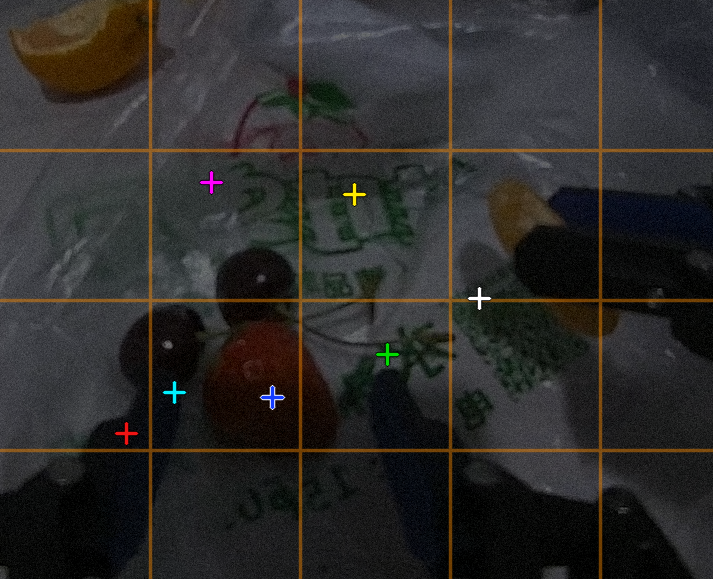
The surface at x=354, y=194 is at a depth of 19.3 cm.
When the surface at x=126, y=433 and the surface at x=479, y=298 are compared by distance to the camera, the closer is the surface at x=126, y=433.
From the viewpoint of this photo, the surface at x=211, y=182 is 15.2 cm away.
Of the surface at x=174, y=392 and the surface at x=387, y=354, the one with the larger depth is the surface at x=387, y=354.
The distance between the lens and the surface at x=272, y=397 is 11.8 cm.
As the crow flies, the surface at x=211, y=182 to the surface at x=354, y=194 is 6.3 cm.
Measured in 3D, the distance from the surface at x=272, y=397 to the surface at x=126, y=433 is 4.1 cm.
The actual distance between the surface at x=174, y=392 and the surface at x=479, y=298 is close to 11.2 cm.
